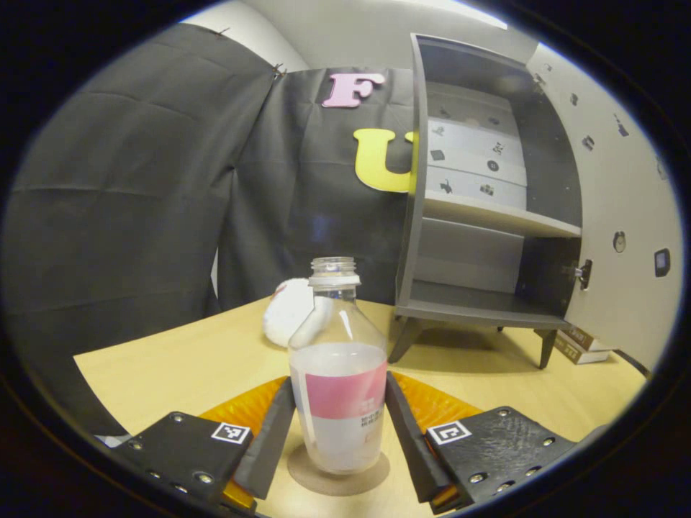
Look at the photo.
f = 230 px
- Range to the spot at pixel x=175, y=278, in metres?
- 0.726 m.
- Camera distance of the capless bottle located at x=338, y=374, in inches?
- 4.0 in.
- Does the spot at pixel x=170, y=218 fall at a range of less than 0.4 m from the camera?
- No.
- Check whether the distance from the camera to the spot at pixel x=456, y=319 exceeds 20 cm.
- Yes.
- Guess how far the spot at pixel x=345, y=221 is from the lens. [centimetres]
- 86.5 cm.
